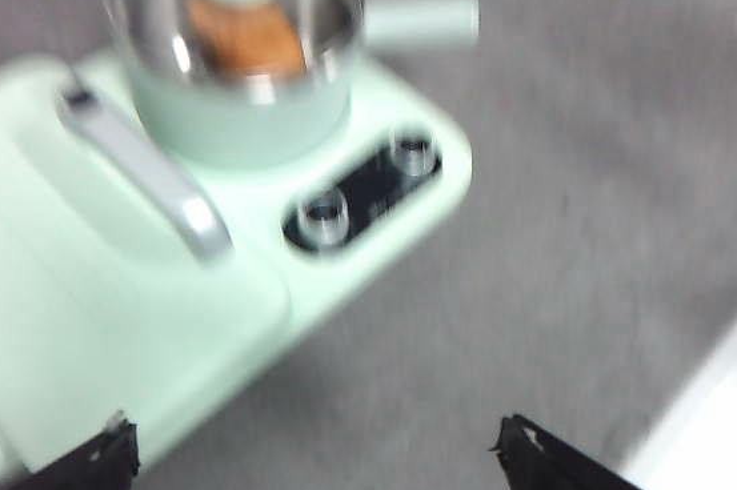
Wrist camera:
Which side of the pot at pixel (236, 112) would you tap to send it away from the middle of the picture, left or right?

right

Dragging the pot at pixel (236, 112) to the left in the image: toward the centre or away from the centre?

away from the centre

